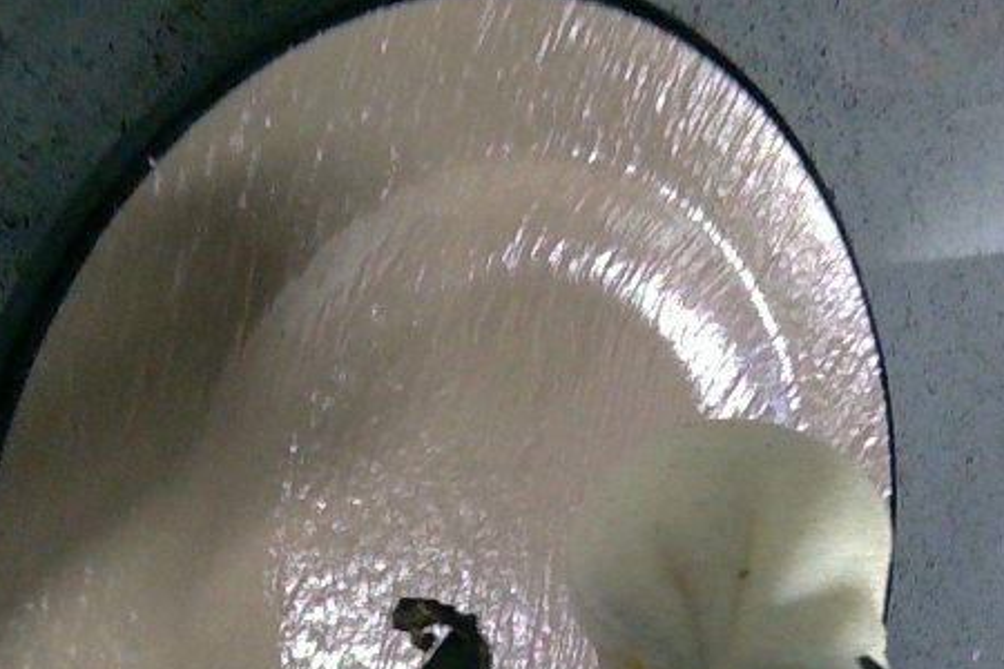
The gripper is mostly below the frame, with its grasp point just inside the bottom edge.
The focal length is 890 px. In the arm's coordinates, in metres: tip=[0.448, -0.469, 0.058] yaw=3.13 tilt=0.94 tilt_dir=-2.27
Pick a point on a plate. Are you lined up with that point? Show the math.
Plate: at (282, 469)
Going straight down, the gripper lands at: (625, 646)
Gap right in the picture ≈ -0.010 m
Gap up in the picture ≈ 0.025 m
Picture right, in the arm's axes = (cos(yaw), sin(yaw)) = (cos(3.13), sin(3.13)) = (-1.000, 0.012)
Picture up, in the arm's axes = (-sin(yaw), cos(yaw)) = (-0.012, -1.000)
Move = gap right × picture right + gap up × picture up = -0.010 × (-1.000, 0.012) + 0.025 × (-0.012, -1.000) = (0.010, -0.025) m
Target = tip + move = (0.448, -0.469) + (0.010, -0.025) = (0.458, -0.494) m
Distance to move = √(0.010² + (-0.025)²) = 0.027 m
Lined up (within 0.02 m)? 0.027 ≥ 0.02, so no
